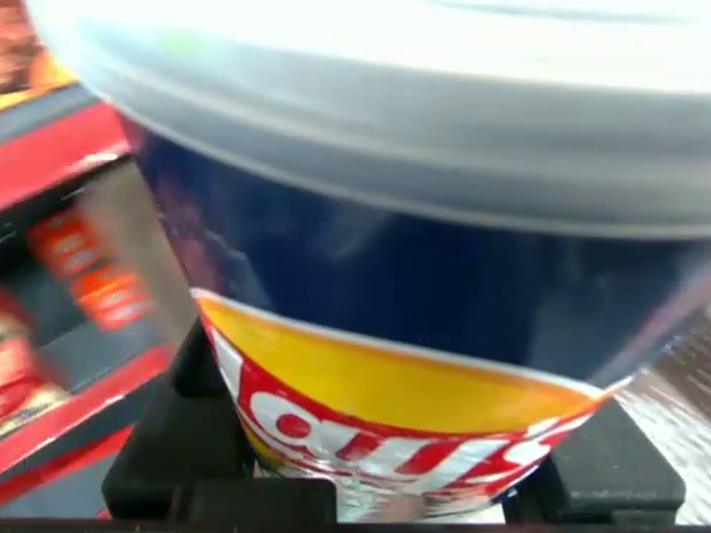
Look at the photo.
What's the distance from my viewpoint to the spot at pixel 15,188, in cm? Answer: Roughly 37.9 cm.
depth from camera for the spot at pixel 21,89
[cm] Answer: Somewhere near 37.7 cm.
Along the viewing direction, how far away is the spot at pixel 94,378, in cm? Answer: Around 70.3 cm.
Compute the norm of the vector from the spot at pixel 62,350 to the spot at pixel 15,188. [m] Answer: The distance is about 0.430 m.
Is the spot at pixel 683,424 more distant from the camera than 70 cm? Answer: No
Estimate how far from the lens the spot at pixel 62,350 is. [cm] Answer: About 72.2 cm from the camera.
